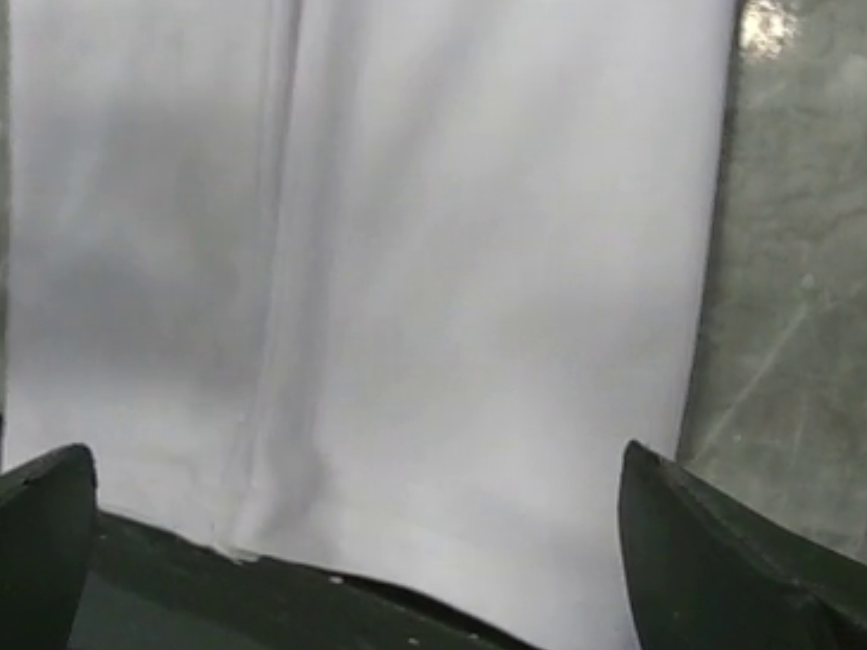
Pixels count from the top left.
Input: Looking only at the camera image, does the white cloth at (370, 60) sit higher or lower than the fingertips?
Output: higher
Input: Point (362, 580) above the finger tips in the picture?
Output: no
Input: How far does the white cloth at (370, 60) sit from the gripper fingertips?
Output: roughly 12.6 cm
